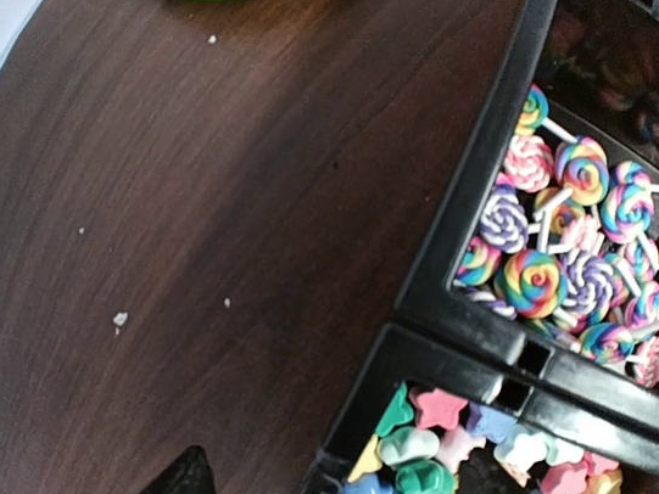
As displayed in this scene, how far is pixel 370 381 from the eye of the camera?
8.6 cm

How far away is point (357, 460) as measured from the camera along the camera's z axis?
86mm

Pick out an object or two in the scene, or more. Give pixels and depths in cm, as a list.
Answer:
- black tray (452, 318): 8.4 cm
- swirl lollipops (576, 247): 14.1 cm
- pastel stars (442, 460): 14.4 cm

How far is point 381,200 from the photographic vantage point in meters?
0.165

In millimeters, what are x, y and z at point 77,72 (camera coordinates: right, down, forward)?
(-137, -96, 181)

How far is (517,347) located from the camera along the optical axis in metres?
0.083

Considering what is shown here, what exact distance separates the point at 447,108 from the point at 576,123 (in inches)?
2.44

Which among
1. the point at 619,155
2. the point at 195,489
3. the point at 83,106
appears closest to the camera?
the point at 195,489

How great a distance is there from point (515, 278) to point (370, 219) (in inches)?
2.43

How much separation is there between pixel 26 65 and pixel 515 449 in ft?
1.075

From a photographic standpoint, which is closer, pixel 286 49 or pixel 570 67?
pixel 570 67

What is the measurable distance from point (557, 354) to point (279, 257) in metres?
0.114

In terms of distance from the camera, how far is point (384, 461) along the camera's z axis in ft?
0.495

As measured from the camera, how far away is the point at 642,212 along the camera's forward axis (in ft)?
0.466

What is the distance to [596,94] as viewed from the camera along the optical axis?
0.136 metres

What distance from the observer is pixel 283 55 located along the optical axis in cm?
17.1

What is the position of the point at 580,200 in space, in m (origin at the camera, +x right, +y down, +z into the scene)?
(0.102, -0.020, 0.145)

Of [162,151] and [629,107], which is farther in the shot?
[162,151]
